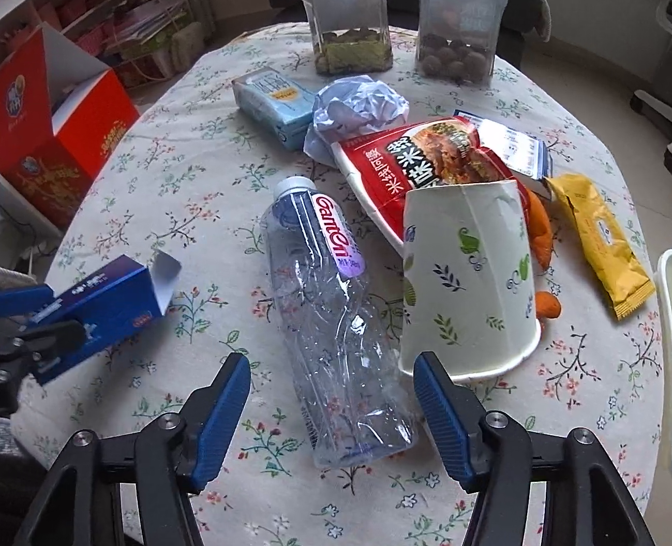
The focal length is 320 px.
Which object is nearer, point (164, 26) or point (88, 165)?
point (88, 165)

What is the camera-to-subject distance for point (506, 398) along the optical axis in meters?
0.165

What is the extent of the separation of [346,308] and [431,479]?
0.378 ft

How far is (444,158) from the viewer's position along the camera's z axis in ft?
0.539

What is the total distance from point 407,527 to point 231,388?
0.141 metres

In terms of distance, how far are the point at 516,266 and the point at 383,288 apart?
0.330ft

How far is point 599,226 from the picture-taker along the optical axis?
197 millimetres

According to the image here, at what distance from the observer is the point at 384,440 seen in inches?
4.69

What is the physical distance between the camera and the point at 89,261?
247mm

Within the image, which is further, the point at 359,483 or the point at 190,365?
the point at 190,365

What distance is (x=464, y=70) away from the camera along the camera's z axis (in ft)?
0.948

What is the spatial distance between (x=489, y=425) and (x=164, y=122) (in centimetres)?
43.5

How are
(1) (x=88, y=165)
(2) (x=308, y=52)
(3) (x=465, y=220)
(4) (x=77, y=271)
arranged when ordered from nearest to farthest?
1. (3) (x=465, y=220)
2. (4) (x=77, y=271)
3. (2) (x=308, y=52)
4. (1) (x=88, y=165)

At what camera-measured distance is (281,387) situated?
7.26 inches

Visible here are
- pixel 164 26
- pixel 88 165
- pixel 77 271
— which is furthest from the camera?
pixel 164 26

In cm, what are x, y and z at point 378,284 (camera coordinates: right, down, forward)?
(2.8, 0.8, 20.7)

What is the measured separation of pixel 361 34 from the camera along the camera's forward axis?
281mm

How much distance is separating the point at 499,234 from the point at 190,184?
0.870ft

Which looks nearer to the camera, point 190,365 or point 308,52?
point 190,365

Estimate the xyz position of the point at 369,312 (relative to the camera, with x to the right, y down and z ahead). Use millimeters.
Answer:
(15, 18, 143)

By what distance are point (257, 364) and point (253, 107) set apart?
232mm

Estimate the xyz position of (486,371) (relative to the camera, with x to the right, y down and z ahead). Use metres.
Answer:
(0.064, 0.042, 0.120)

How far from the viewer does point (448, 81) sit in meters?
0.302
